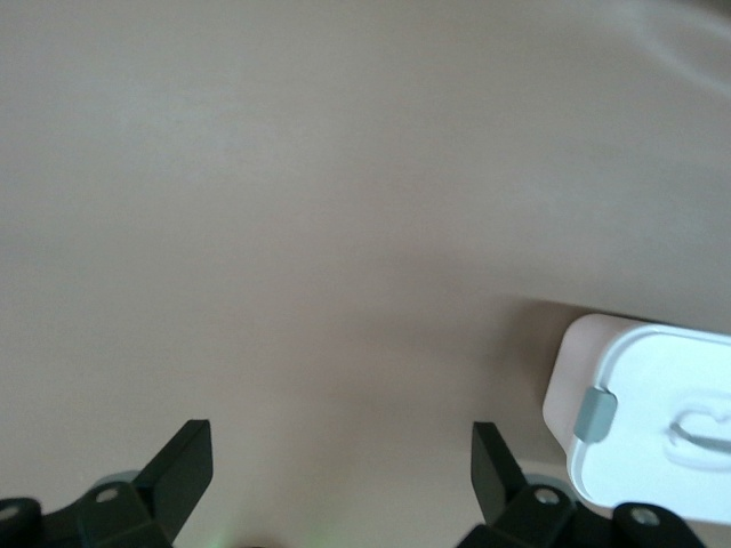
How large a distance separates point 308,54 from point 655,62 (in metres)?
0.464

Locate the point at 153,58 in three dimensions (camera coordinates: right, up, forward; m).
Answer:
(-0.269, 0.275, 0.547)

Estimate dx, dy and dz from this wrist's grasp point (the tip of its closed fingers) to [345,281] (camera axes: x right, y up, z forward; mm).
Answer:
(-22, 59, 450)

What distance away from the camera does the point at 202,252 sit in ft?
1.948

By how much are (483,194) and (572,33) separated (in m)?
0.237

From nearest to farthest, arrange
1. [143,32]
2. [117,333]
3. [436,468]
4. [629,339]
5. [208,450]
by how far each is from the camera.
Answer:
1. [208,450]
2. [629,339]
3. [143,32]
4. [117,333]
5. [436,468]

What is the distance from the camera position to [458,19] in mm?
565

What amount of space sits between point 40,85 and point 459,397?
0.693 metres

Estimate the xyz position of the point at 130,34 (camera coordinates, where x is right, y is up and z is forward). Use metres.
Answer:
(-0.294, 0.301, 0.541)

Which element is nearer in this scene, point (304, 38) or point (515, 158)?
point (304, 38)

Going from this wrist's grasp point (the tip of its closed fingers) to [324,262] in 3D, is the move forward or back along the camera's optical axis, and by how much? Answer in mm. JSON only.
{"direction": "forward", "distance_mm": 443}

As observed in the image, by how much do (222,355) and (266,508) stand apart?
25.1 cm

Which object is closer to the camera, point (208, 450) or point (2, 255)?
point (208, 450)

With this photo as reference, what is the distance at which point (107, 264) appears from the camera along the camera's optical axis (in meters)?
0.587

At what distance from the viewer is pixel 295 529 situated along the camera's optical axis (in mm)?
678

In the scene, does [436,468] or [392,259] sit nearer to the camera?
[392,259]

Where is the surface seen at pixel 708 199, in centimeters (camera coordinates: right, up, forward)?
(48.9, 11.5, 63.1)

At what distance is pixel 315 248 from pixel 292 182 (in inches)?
3.65

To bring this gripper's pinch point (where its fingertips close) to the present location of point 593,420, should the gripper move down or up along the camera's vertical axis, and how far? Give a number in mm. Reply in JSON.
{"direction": "down", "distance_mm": 102}

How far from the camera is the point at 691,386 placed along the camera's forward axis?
0.526 metres

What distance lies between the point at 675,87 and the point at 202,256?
2.242ft

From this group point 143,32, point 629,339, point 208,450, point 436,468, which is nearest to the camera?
point 208,450

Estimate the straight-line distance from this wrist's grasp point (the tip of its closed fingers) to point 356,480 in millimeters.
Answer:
562

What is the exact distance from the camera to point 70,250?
22.87 inches

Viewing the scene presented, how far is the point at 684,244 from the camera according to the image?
2.102 feet

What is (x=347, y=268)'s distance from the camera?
0.612 metres

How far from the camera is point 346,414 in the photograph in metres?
0.650
